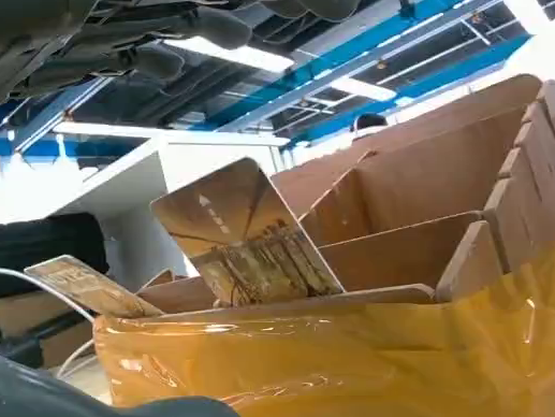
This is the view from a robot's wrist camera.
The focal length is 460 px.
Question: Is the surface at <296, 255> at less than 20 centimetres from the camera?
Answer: Yes

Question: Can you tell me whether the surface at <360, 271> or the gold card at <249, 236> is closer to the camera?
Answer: gold card at <249, 236>

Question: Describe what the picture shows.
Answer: A tilted view of a divided cardboard box wrapped in shiny orange-yellow tape, with printed cards sticking out of it, in a room with bright strip lights and blue ceiling beams.

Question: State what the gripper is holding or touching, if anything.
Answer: Nothing that can be clearly seen

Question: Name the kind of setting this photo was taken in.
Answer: Indoors, under an open industrial-style ceiling

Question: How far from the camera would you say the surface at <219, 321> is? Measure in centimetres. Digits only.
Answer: 15.7

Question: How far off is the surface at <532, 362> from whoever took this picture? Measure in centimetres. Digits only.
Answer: 11.7

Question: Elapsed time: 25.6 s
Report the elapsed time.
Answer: The elapsed time is 25.6 seconds.

